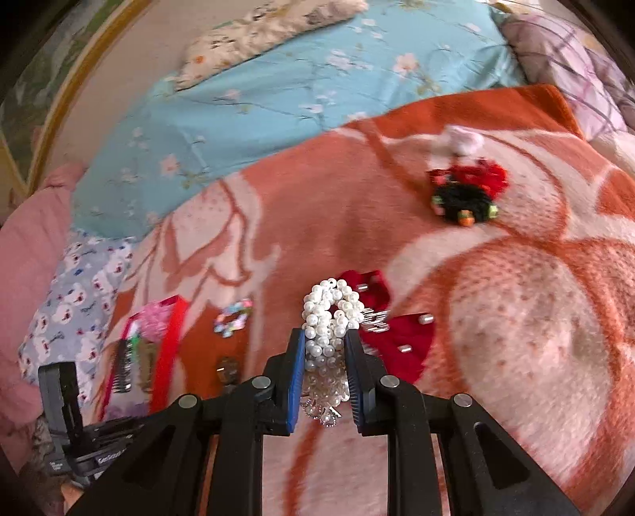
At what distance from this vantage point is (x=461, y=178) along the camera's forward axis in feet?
0.780

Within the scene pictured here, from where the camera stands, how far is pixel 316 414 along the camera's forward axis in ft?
0.404

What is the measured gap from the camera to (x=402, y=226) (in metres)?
0.254

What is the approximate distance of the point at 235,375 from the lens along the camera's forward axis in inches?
10.36

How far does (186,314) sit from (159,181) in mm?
371

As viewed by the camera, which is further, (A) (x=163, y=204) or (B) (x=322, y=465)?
(A) (x=163, y=204)

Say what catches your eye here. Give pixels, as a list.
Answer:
- white pearl bracelet [331, 307]

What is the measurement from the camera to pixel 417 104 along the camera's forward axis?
1.243 feet

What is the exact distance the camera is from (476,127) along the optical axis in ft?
1.011

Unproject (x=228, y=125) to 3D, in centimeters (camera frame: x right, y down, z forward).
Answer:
(-20.1, -31.3, 42.7)

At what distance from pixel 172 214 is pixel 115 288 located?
1.058ft

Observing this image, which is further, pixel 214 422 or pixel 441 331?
pixel 441 331

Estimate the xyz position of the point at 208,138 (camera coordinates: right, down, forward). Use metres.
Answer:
(-0.251, -0.293, 0.439)

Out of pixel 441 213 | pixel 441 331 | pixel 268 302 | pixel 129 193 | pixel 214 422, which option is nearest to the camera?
pixel 214 422

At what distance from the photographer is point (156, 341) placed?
332mm

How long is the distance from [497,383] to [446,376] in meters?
0.039

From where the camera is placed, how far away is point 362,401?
0.073 meters

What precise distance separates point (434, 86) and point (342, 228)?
0.406 metres
